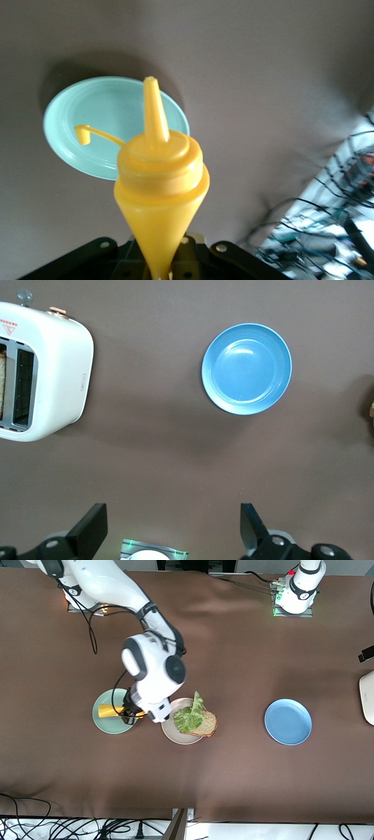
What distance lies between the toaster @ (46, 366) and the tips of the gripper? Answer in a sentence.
Distance is 328 millimeters.

